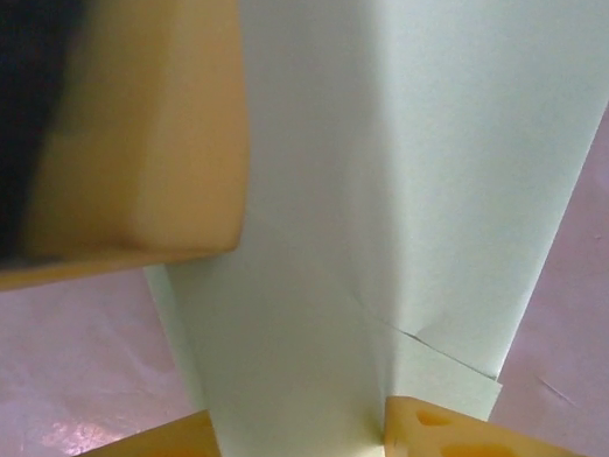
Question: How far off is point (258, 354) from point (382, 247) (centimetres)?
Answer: 3.7 centimetres or so.

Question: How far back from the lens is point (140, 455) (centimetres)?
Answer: It's roughly 6.8 centimetres from the lens.

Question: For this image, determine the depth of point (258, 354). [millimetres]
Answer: The depth is 103 millimetres.

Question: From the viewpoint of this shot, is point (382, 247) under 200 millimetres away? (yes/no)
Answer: Yes.

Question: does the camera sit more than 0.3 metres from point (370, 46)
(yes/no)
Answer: No.

